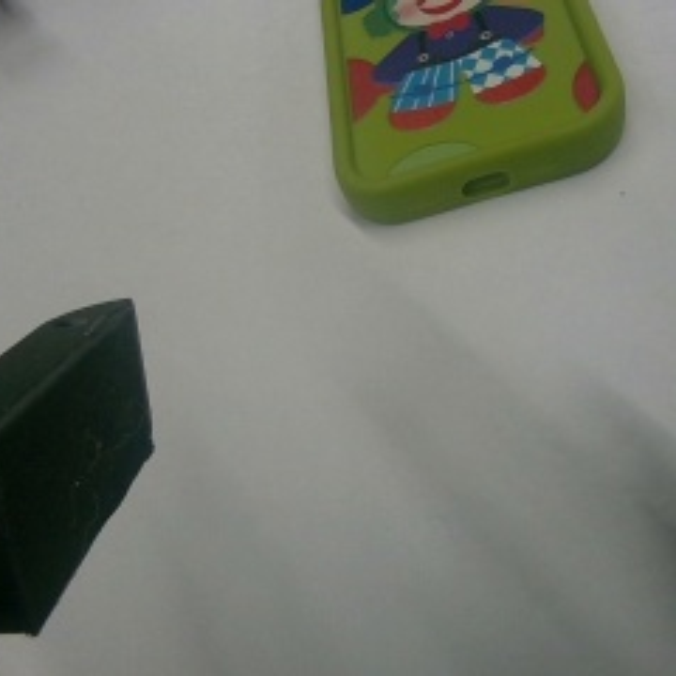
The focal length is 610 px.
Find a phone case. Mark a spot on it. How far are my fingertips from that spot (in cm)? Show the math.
Where the fingertips would meet: at (422, 373), depth: about 11.2 cm
Phone case: at (477, 83), depth: about 16.4 cm
Ahead = object depth - fingertip depth = 16.4 - 11.2 = 5.2 cm
Right of the fingertips: about 1.9 cm
Down from the fingertips: about -7.5 cm
Straight-line distance = sqrt(ahead^2 + right^2 + down^2) = sqrt(5.2^2 + 1.9^2 + (-7.5)^2) = 9.3 cm
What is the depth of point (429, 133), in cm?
16.1
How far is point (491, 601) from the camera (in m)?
0.117
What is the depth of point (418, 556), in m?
0.126
